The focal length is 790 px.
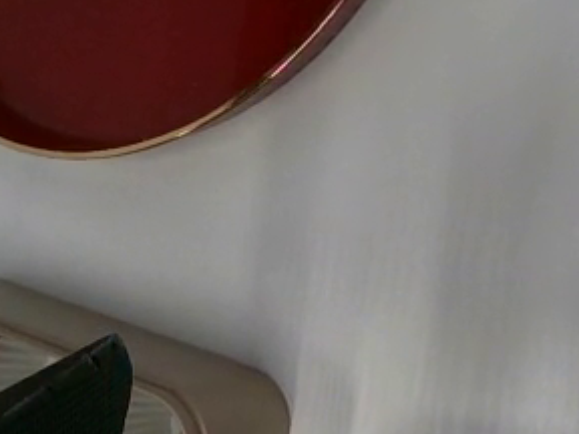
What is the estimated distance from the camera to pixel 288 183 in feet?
1.01

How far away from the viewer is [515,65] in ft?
0.88

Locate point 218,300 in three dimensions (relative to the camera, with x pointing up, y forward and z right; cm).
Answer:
(-3.4, 32.2, -2.8)

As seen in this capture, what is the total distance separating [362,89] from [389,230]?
0.176 ft

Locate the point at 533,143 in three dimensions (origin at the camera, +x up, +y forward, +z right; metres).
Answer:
(0.025, 0.262, 0.083)

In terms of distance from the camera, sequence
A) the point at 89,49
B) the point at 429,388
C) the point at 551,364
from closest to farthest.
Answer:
the point at 551,364, the point at 429,388, the point at 89,49

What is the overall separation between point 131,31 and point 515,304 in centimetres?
19.9

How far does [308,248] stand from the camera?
0.30 m

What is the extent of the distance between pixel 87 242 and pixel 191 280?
59 mm

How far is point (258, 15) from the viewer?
31.4 centimetres

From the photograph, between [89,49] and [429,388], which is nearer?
[429,388]

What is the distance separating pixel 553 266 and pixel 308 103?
113 mm

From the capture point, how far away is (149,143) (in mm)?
308

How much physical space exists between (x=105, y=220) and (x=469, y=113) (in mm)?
168

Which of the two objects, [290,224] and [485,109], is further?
[290,224]

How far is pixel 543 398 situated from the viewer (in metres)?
0.25

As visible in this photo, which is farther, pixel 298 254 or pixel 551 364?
pixel 298 254

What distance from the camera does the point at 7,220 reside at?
0.39 meters

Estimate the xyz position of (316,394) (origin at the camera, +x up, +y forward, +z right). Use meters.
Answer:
(-0.068, 0.297, 0.011)

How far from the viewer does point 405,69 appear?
11.32 inches

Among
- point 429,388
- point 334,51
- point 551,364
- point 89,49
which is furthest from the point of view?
point 89,49

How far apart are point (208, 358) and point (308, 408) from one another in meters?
0.04

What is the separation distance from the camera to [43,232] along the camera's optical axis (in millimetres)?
372
